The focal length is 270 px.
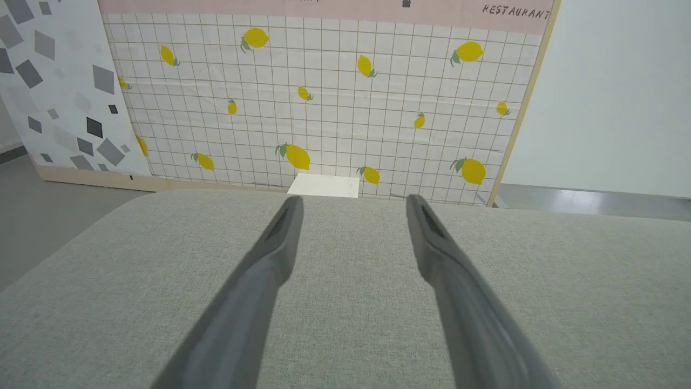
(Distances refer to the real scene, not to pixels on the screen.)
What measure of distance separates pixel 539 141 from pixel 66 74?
1676 mm

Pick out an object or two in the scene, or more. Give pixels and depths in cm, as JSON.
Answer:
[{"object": "grey-flecked board", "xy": [48, 80], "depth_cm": 85.4}, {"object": "tiled panel", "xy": [324, 80], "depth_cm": 78.8}]

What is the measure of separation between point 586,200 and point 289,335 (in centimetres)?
138.3

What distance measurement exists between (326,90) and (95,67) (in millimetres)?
747

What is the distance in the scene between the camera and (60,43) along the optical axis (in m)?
0.790

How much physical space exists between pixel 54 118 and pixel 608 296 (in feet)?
4.985

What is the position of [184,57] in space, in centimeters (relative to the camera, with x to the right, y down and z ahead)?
(-47.3, -38.2, 79.0)

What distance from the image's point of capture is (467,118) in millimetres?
799

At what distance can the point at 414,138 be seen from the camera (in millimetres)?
846

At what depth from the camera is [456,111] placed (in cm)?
79.2

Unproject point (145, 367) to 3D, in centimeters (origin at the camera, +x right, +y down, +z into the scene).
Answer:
(-14.1, 13.2, 18.3)

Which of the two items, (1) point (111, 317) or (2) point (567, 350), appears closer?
(2) point (567, 350)

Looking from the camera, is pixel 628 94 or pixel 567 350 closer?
pixel 567 350

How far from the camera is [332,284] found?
250 mm

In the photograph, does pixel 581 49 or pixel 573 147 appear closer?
pixel 581 49

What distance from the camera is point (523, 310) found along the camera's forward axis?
0.229m

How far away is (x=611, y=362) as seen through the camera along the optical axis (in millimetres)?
187

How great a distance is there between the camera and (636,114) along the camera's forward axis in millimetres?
900
